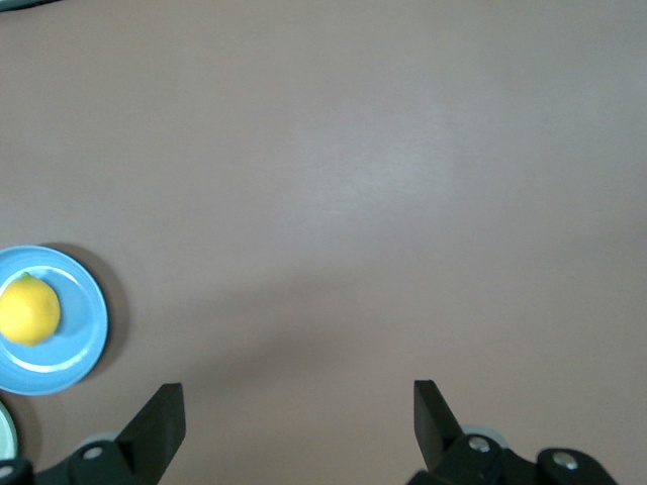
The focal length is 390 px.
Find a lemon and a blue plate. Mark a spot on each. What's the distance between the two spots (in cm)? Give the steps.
Lemon: pixel (30, 308), depth ~ 47.8 cm
Blue plate: pixel (45, 368), depth ~ 52.9 cm
Gap across the image ~ 9.2 cm
Depth gap = 52.9 - 47.8 = 5.1 cm
Total distance = sqrt(gap across the image**2 + depth gap**2) = sqrt(9.2**2 + 5.1**2) = 10.5 cm
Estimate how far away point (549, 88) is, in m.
0.517
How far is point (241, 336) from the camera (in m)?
0.537
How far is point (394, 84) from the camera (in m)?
0.517
